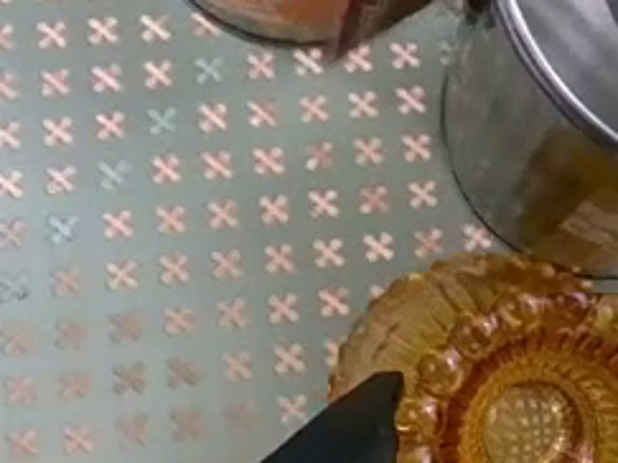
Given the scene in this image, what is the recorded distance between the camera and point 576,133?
10.5 cm

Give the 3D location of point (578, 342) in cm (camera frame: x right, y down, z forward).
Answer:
(3.3, 1.4, 9.7)

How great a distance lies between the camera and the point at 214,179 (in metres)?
0.202

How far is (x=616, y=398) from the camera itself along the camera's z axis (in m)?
0.096

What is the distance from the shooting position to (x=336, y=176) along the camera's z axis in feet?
0.657

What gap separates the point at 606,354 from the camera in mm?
96

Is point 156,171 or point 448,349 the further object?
point 156,171

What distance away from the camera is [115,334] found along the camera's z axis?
197mm

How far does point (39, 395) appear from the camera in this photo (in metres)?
0.195

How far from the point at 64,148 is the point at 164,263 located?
3.5 centimetres

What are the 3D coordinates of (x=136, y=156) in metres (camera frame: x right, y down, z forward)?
(-0.038, -0.017, 0.204)

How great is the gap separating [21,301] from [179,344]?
1.39 inches

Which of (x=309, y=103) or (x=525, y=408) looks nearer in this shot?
(x=525, y=408)

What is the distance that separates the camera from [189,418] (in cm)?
19.2

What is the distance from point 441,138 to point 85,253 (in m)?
0.085

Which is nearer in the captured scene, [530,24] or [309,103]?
[530,24]

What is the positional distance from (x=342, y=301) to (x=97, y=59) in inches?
3.16

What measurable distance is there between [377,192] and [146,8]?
0.229 ft

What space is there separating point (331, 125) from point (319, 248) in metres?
0.030

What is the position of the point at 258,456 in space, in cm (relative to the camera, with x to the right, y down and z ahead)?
(-1.1, 5.1, 19.0)

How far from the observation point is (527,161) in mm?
131
